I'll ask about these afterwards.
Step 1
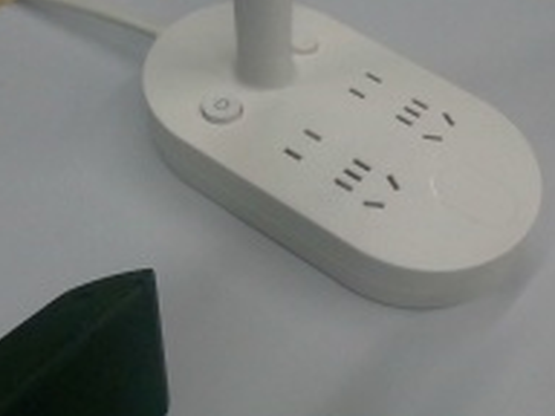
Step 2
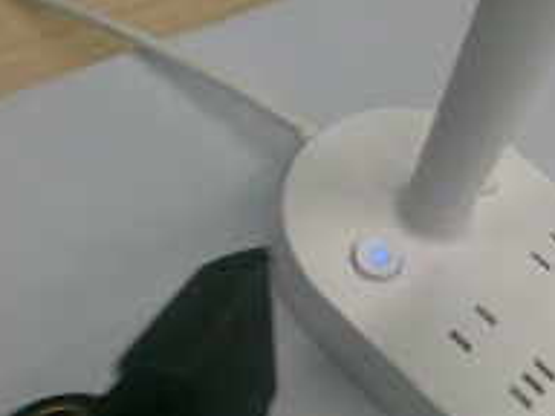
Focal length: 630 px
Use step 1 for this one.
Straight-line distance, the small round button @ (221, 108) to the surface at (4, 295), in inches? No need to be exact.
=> 4
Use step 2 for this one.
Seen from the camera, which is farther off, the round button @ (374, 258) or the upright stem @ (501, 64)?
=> round button
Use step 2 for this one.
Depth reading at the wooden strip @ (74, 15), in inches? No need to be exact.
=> 12
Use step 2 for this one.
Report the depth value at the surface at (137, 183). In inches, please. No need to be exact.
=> 10
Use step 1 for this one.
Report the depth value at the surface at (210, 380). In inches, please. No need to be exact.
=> 9
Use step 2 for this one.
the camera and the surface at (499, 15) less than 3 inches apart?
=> Nope.
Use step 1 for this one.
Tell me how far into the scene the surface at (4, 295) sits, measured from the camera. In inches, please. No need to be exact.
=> 10
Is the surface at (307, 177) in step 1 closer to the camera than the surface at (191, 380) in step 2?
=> Nope.
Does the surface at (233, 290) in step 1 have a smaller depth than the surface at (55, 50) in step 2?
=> Yep.
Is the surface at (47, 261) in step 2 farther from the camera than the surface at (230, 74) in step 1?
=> Nope.
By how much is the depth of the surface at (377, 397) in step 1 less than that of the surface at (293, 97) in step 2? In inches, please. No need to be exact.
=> 2
